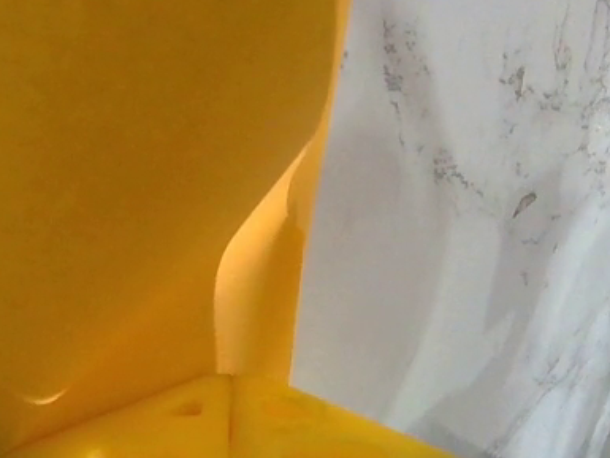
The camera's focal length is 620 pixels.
Find the distance between the yellow-orange paper at pixel 68,75 and the camera. In mm, please.
Answer:
56
Estimate how far from the lens pixel 377,54 is. In mm, please.
Answer:
96
Work out how far pixel 384,214 is from the camera's viewpoint. In mm, please.
Answer:
115
How far from the yellow-orange paper at pixel 68,75 is pixel 377,54? In mm, please.
Answer:
54
Pixel 580,430 and pixel 371,438: which is further from the camera?
Answer:
pixel 580,430
